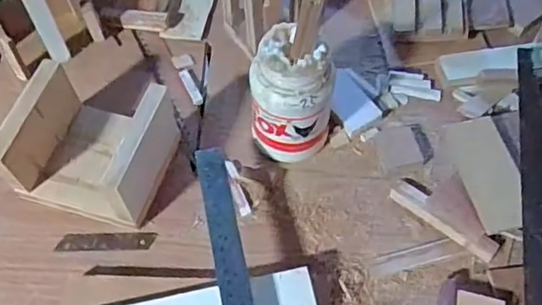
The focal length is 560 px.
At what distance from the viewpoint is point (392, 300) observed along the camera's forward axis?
20.03 inches

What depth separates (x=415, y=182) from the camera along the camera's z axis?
574 mm

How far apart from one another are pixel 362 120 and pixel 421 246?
0.483 feet

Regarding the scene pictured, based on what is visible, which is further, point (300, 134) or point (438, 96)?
point (438, 96)

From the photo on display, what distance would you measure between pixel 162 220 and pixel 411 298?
0.814 feet

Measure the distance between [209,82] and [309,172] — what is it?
161mm

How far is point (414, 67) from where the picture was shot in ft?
2.11

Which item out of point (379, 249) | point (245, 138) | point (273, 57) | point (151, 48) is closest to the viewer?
point (273, 57)

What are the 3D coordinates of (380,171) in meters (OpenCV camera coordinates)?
(0.112, 0.019, 0.570)

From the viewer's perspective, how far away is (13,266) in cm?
53.2

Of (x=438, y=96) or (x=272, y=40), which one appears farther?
(x=438, y=96)

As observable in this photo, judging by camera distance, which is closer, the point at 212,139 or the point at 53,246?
the point at 53,246

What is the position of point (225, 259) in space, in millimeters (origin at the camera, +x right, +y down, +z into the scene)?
(-38, 90, 471)

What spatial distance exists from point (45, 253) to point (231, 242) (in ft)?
0.63

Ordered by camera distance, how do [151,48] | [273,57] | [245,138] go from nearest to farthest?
[273,57], [245,138], [151,48]

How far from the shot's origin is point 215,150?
52.7cm

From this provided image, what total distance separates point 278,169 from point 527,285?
25.4 centimetres

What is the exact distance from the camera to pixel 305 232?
543mm

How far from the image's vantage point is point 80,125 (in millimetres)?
584

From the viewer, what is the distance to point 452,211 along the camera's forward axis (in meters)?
0.54

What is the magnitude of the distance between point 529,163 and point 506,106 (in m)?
0.09

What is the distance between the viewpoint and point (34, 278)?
525 mm

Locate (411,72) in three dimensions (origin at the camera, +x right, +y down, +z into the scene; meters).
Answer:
(0.161, -0.091, 0.637)
